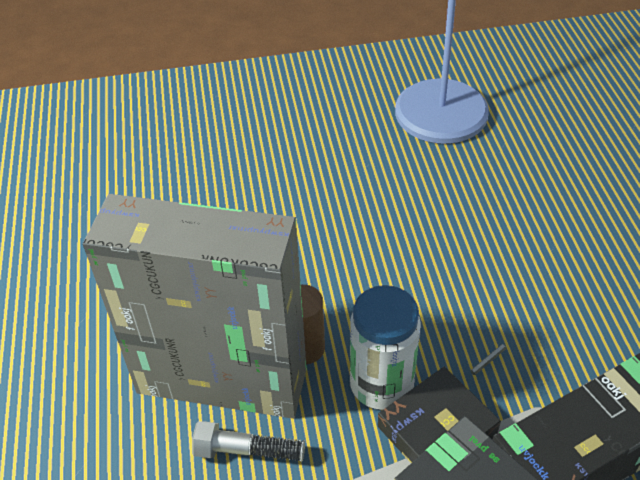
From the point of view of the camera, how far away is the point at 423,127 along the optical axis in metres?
1.05

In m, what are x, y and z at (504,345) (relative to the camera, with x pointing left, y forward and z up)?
(-0.188, 0.841, -0.107)

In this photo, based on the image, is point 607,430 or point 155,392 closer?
point 607,430

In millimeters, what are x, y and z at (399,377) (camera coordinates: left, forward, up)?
(-73, 759, -126)

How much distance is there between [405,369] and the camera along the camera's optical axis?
754mm

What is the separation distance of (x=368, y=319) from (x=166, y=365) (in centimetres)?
19.7

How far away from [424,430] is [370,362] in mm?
83

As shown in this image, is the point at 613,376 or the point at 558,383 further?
the point at 558,383

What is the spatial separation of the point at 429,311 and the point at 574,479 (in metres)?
0.26

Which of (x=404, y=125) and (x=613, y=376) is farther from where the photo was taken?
(x=404, y=125)

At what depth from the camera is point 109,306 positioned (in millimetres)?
713

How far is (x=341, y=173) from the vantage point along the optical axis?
40.31 inches

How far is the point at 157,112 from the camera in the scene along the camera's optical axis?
111.2cm

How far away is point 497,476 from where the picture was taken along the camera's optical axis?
1.524 ft

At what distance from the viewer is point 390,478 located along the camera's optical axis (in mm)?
754

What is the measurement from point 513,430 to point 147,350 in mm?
332

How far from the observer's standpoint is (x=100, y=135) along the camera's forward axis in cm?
108.4

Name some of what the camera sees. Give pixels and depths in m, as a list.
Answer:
- jar (383, 345): 0.723 m
